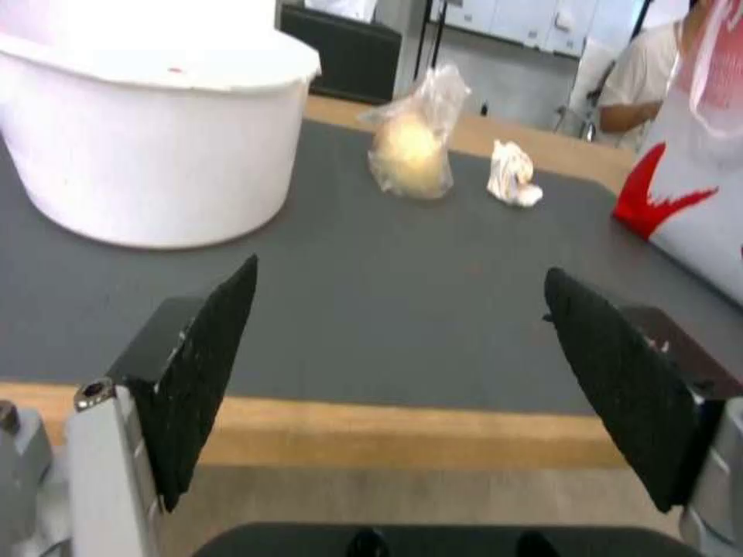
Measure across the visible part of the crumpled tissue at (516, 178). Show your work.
Actual span ≈ 6.3 cm
Edge pixels: (512, 204), (521, 149)
Span in pixels = √((521 - 512)² + (204 - 149)²) = 56 px
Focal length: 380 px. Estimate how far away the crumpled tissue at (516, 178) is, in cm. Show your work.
Depth = focal length × actual span / span in pixels = 380 × 6.3 / 56 = 42.8 cm
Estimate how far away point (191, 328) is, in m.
0.089
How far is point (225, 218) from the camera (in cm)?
25.1
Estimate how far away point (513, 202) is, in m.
0.441
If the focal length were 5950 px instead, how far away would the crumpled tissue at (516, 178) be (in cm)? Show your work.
Depth = focal length × actual span / span in pixels = 5950 × 6.3 / 56 = 669.4 cm
